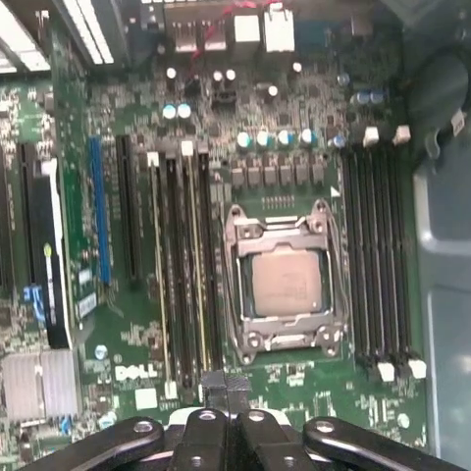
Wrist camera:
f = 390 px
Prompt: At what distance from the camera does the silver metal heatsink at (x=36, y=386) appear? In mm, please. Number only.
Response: 239

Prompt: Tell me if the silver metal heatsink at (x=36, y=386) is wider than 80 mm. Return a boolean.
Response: false

